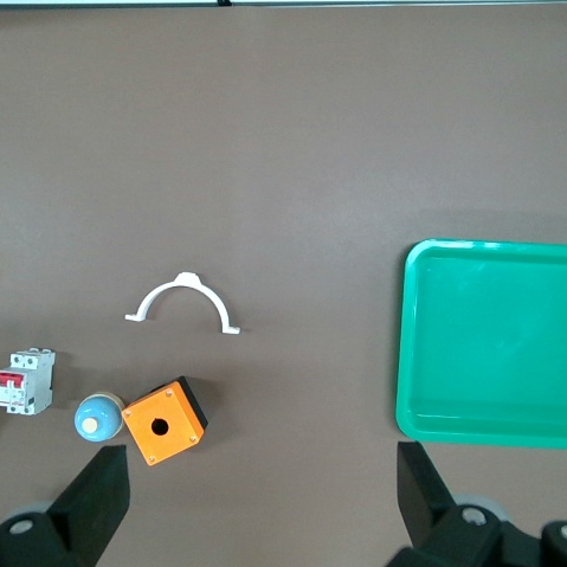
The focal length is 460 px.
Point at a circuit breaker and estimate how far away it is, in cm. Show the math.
Location: (25, 384)
Opposite edges: (22, 413), (27, 350)
Apparent span = √((27 - 22)² + (413 - 350)²) = 63 px
True span ≈ 7.8 cm
Depth = focal length × true span / apparent span = 460 × 7.8 / 63 = 57.0 cm
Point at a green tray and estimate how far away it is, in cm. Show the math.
Location: (530, 341)
Opposite edges: (525, 446), (536, 244)
Apparent span = √((536 - 525)² + (446 - 244)²) = 202 px
True span ≈ 26.2 cm
Depth = focal length × true span / apparent span = 460 × 26.2 / 202 = 59.7 cm
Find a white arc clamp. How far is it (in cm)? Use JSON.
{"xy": [186, 279], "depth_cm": 60.3}
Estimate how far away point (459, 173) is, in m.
0.600
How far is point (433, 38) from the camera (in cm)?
59.3
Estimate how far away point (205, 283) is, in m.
0.615
